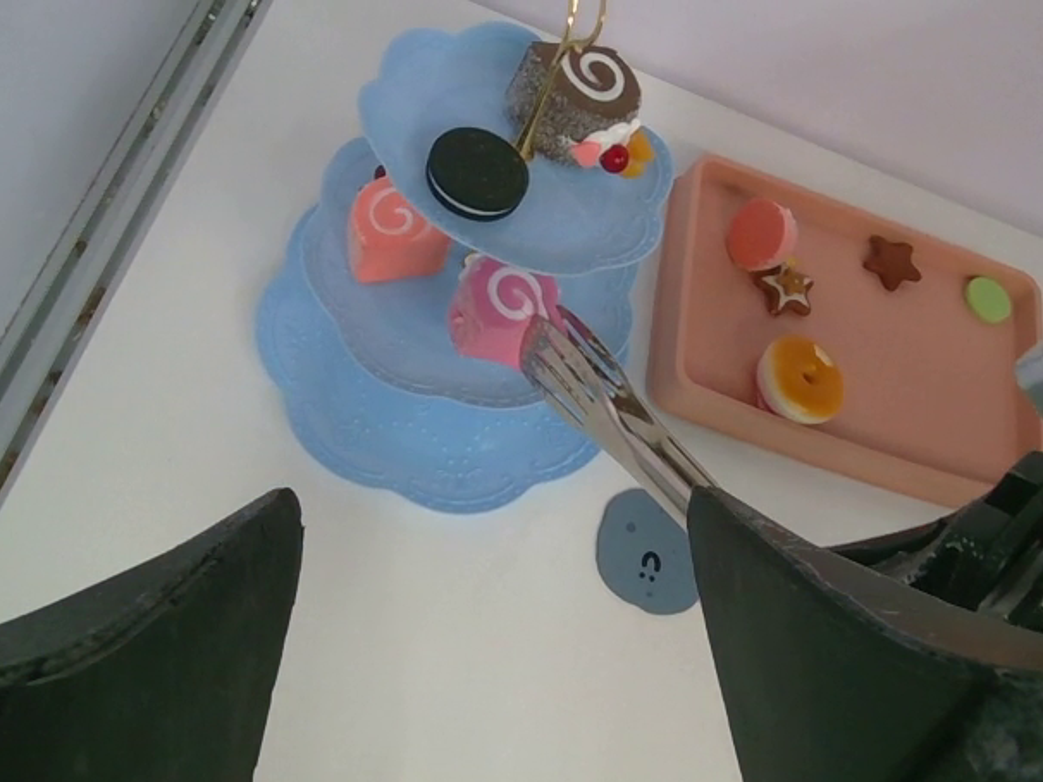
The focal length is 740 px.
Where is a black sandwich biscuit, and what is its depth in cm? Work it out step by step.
Position in the image: (477, 174)
Endpoints: (429, 151), (523, 198)
Span in pixels = √((523 − 429)² + (198 − 151)²) = 105 px
Actual span ≈ 4.6 cm
Distance from the camera = focal length × actual span ÷ span in pixels = 740 × 4.6 ÷ 105 = 32.4 cm
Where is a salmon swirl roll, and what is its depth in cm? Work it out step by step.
Position in the image: (389, 233)
Endpoints: (353, 208), (419, 276)
Span in pixels = √((419 − 353)² + (276 − 208)²) = 95 px
Actual span ≈ 5.2 cm
Distance from the camera = focal length × actual span ÷ span in pixels = 740 × 5.2 ÷ 95 = 40.5 cm
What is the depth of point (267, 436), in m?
0.485
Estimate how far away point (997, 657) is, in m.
0.065
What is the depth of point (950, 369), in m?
0.628
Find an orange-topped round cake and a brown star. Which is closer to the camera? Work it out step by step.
Orange-topped round cake: pixel (799, 379), depth ≈ 53.9 cm
Brown star: pixel (894, 260), depth ≈ 64.2 cm
Depths: 53.9 < 64.2
Closer: orange-topped round cake
